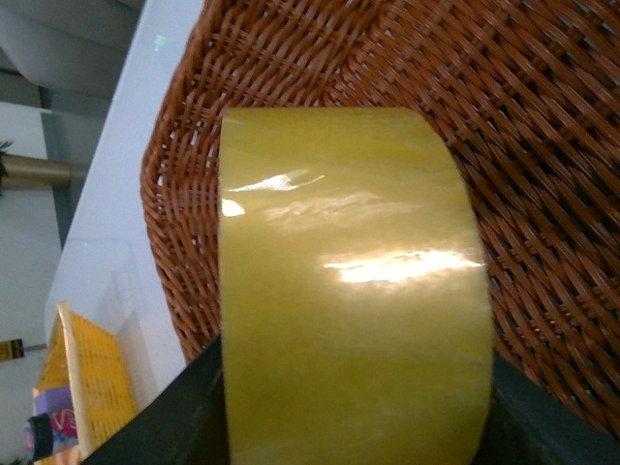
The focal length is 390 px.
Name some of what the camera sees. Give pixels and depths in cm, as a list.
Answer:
- tape (355, 291): 6.5 cm

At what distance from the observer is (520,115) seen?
0.127 meters

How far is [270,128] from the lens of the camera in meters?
0.081

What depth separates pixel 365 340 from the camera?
63 millimetres

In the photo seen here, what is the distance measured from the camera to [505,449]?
69 millimetres

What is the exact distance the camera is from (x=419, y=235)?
69mm

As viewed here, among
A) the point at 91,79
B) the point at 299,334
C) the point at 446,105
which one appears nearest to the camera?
the point at 299,334

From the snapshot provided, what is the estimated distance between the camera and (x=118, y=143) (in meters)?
0.459

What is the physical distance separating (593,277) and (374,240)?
0.086 meters

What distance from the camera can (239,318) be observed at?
0.209 feet

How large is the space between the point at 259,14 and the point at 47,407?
517mm

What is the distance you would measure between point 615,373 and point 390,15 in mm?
152

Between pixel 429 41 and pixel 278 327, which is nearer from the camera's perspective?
pixel 278 327

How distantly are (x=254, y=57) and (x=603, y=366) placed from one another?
0.174m

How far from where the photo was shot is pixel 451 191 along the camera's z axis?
0.242ft

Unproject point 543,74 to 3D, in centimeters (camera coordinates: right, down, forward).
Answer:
(7.5, -5.2, 12.2)

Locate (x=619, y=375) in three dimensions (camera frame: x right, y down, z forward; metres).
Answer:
(0.088, 0.039, 0.109)

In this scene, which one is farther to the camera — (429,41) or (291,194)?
(429,41)
